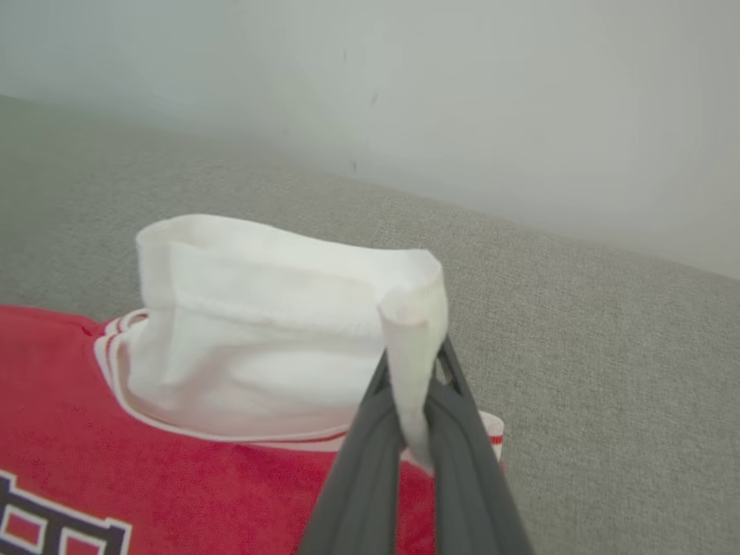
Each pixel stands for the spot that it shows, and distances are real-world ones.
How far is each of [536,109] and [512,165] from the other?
7.0cm

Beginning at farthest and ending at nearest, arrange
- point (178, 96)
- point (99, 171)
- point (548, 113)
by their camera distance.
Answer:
point (178, 96), point (548, 113), point (99, 171)

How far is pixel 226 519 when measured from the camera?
0.517 feet

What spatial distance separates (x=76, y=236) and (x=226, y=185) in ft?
0.323

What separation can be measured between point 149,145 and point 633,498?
1.368 feet

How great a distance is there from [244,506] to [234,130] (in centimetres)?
50.8

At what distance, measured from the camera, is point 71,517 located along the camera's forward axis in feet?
0.530

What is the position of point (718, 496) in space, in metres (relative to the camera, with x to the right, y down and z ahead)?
(0.170, 0.108, 0.165)

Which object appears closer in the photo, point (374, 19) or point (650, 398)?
point (650, 398)

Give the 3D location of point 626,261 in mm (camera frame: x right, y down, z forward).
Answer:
(194, -12, 273)

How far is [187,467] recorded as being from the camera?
0.170 m

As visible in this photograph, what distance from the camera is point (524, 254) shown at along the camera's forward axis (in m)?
0.271

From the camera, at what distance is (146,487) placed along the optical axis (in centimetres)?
16.6

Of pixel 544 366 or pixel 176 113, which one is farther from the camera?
pixel 176 113

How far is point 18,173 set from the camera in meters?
0.318

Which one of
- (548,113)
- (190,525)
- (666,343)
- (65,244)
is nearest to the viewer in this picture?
(190,525)

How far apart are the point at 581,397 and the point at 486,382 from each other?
0.052 meters

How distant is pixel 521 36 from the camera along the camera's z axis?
1.086ft

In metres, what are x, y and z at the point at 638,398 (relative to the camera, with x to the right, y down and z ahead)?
(0.148, 0.067, 0.197)

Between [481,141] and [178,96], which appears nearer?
[481,141]

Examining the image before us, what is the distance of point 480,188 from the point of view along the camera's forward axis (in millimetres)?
466

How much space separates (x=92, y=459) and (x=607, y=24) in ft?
1.444

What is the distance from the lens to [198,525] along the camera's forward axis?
0.157m
